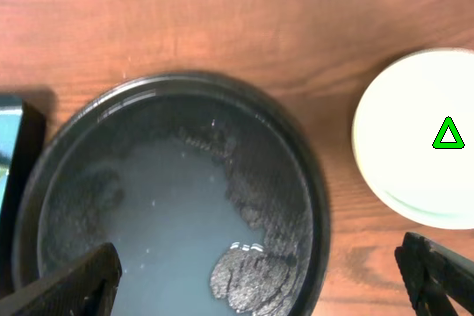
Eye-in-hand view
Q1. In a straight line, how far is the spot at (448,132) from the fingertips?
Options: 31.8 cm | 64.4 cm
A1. 31.8 cm

